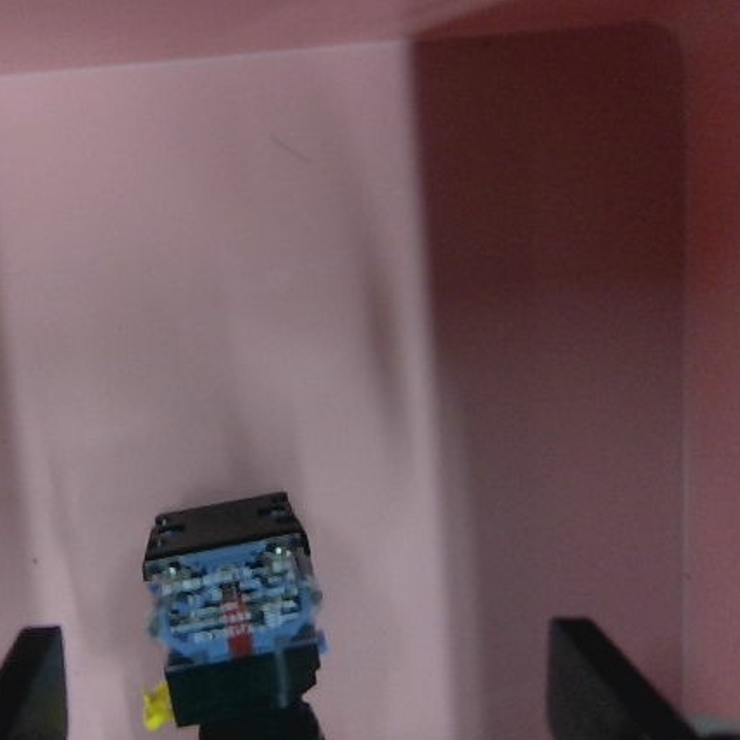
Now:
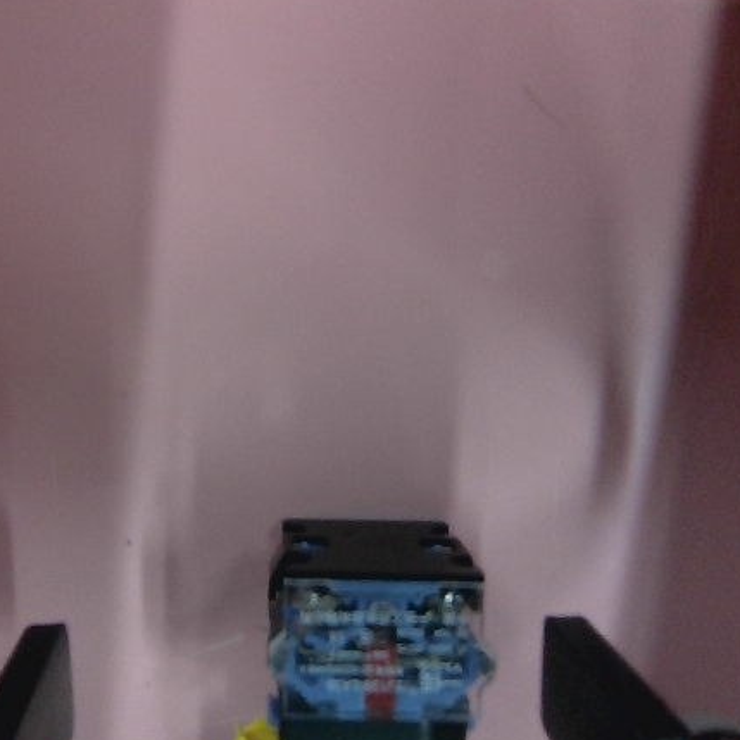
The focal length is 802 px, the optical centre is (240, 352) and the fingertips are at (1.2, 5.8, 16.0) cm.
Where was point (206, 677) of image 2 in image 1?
[123, 658]
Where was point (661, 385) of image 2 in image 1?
[425, 350]
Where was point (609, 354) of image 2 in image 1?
[380, 334]
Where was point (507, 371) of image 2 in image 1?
[307, 364]
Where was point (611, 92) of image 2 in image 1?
[340, 127]
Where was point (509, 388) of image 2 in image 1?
[311, 377]
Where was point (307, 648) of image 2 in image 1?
[174, 612]
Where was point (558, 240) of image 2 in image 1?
[324, 251]
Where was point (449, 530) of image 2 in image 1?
[287, 497]
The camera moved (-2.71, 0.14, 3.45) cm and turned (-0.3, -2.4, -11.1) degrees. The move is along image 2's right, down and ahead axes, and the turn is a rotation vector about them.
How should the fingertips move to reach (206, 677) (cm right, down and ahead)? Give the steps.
Match in image 1: (123, 658)
Lens distortion: small
With the camera's turn undone = (123, 658) rotated by (0.3, 2.4, 11.1) degrees = (101, 626)
Disparity in x = 101 − 206 = -105 px
Pixels from centre = 101 − 240 = -139 px
Depth = (focal length × move right − pixels from centre × move ahead) / disparity = (802 × (-2.71) − (-139) × 3.45) / (-105) = (-2173.42 − (-479.55)) / (-105) = -1693.87 / (-105) = 16.1 cm
Right of the camera = (x − centre x) × depth / focal length = (206 − 240) × 16.1 / 802 = -0.7 cm
Down from the camera = (y − centre y) × depth / focal length = (677 − 352) × 16.1 / 802 = 6.5 cm
Offset = (right, down, depth) − fingertips = (-0.7, 6.5, 16.1) − (1.2, 5.8, 16.0) = (-1.9, 0.7, 0.1) cm
Would closing now pinch that exact spot? yes
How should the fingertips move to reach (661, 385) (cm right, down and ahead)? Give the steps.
Match in image 1: (425, 350)
Lens distortion: small
With the camera's turn undone = (425, 350) rotated by (0.3, 2.4, 11.1) degrees = (458, 385)
Disparity in x = 458 − 661 = -203 px
Pixels from centre = 458 − 240 = 218 px
Depth = (focal length × move right − pixels from centre × move ahead) / disparity = (802 × (-2.71) − 218 × 3.45) / (-203) = (-2173.42 − 752.1) / (-203) = -2925.52 / (-203) = 14.4 cm
Right of the camera = (x − centre x) × depth / focal length = (661 − 240) × 14.4 / 802 = 7.6 cm
Down from the camera = (y − centre y) × depth / focal length = (385 − 352) × 14.4 / 802 = 0.6 cm
Offset = (right, down, depth) − fingertips = (7.6, 0.6, 14.4) − (1.2, 5.8, 16.0) = (6.4, -5.2, -1.6) cm
Would closing now pinch that exact spot? no
